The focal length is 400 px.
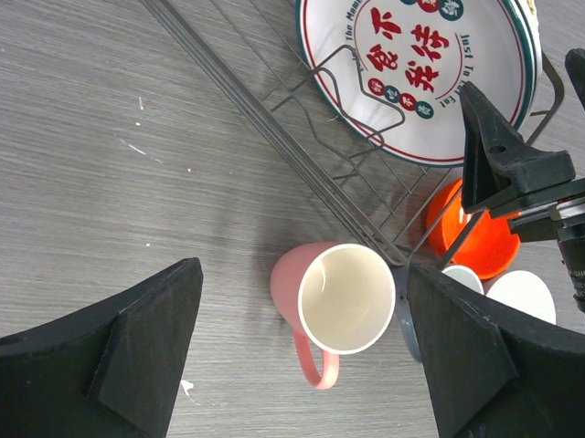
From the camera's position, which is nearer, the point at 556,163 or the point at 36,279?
the point at 556,163

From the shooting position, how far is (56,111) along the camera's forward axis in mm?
316

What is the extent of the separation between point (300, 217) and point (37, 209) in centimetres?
21.9

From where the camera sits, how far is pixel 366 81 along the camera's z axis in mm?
354

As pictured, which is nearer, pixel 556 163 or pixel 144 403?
pixel 144 403

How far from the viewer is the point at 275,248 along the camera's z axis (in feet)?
1.24

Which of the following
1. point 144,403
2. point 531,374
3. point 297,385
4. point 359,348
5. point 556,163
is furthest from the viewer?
point 297,385

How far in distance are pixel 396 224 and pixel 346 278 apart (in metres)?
0.11

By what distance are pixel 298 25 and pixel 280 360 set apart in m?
0.30

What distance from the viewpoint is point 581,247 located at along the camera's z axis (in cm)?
17.9

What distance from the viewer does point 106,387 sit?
8.3 centimetres

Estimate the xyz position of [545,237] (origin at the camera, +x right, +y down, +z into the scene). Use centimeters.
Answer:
(13.2, 1.0, 19.9)

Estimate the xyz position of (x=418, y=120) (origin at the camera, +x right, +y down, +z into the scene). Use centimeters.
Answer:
(11.3, -8.8, 34.8)

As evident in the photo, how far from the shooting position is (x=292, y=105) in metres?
0.39

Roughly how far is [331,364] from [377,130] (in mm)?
218

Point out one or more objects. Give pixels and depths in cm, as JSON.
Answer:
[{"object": "pink mug", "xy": [334, 302], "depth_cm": 36.5}, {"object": "dish rack", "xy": [270, 124], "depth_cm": 37.8}]

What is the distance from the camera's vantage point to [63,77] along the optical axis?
0.32m

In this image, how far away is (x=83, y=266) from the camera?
0.32 m
